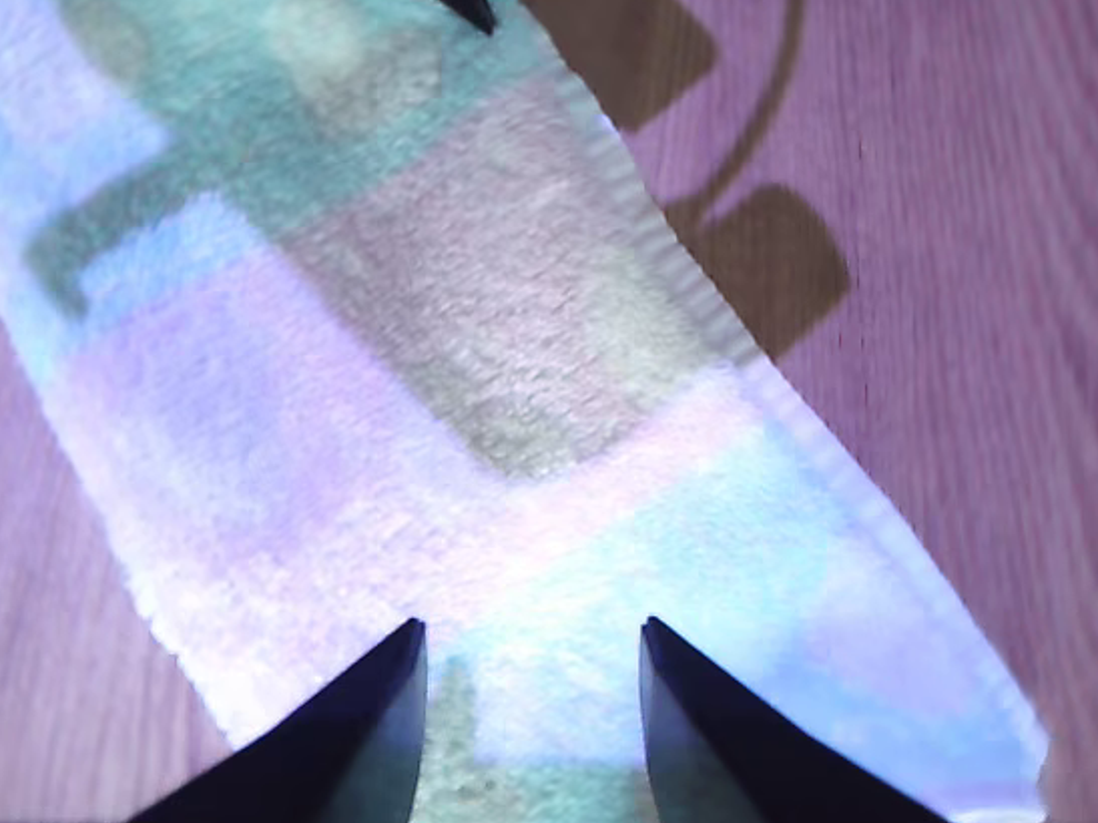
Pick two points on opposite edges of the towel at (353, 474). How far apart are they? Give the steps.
Physical size ~ 12.7 cm
Endpoints: (152, 623), (676, 238)
Size in pixels = sqrt((676 - 152)**2 + (623 - 238)**2) = 650 px
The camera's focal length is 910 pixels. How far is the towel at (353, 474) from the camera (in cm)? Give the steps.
Depth = focal length * physical size / size in pixels = 910 * 12.7 / 650 = 17.8 cm
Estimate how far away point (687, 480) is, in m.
0.171
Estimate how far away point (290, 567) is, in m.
0.164
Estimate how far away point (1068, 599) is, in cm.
18.7
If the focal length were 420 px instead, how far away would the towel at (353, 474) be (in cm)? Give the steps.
Depth = focal length * physical size / size in pixels = 420 * 12.7 / 650 = 8.2 cm
